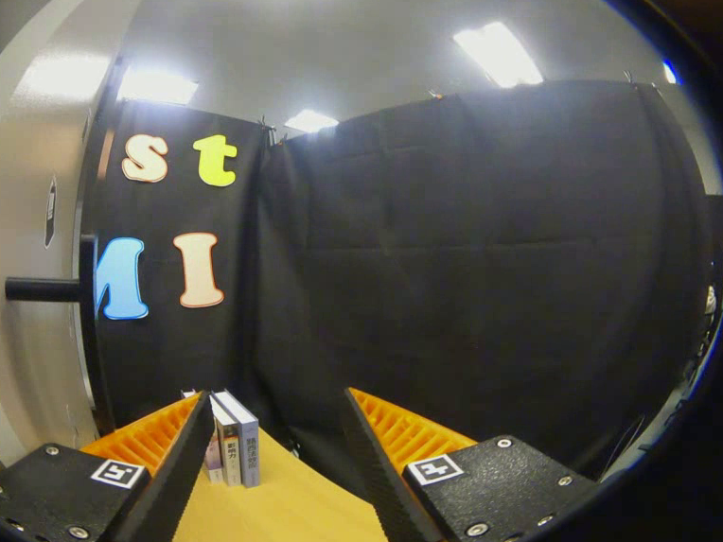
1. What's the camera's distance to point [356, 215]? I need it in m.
1.095 m
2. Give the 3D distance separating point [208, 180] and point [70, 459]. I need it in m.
1.370 m
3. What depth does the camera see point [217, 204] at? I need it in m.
1.193 m
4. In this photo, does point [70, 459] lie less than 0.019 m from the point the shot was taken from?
nope
